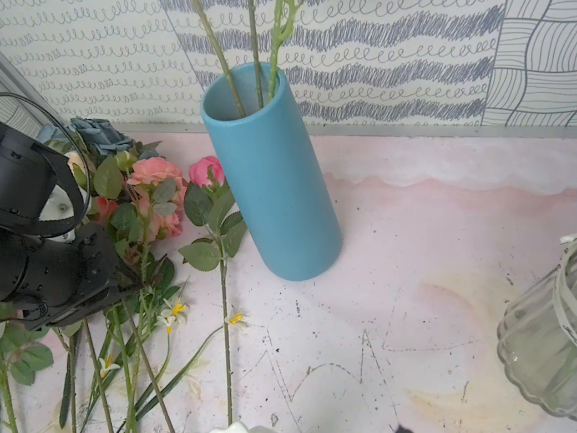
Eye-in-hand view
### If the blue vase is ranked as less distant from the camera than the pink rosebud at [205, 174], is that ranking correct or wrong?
Correct

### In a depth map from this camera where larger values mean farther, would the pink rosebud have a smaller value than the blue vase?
No

